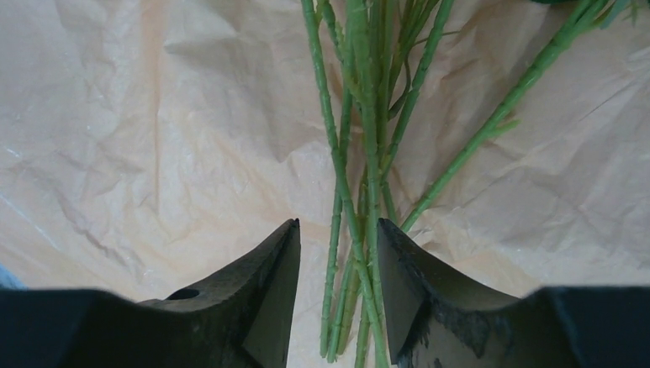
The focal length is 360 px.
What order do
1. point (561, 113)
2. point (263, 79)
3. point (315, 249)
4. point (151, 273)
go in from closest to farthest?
point (561, 113) < point (263, 79) < point (315, 249) < point (151, 273)

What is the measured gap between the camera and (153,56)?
8.30 inches

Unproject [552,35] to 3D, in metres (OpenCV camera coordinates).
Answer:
(0.093, -0.060, 0.142)

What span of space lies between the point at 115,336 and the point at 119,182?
0.25m

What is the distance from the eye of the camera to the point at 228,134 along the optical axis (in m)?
0.21

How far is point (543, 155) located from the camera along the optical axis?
155 mm

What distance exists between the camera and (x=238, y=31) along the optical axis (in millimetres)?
202

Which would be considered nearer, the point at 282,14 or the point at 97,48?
the point at 282,14

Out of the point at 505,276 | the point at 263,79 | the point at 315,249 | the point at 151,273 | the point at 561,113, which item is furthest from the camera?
the point at 151,273

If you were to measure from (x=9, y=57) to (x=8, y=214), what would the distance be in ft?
0.39

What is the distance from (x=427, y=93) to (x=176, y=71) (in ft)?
0.45

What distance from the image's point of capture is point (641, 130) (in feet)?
0.45

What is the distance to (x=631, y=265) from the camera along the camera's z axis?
14.1 centimetres

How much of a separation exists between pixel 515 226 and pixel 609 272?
0.04 meters

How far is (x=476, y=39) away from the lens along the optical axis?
158 mm

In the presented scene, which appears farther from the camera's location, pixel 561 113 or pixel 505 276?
pixel 505 276

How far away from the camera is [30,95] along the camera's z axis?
22.9 cm

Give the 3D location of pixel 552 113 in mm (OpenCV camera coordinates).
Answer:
(98, -30, 150)

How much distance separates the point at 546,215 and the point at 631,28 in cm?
8.0

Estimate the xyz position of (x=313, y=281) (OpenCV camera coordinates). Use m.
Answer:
(-0.007, 0.064, 0.239)

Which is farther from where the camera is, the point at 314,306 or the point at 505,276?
the point at 314,306

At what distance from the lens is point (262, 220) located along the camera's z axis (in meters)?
0.23

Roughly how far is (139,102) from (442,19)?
184mm
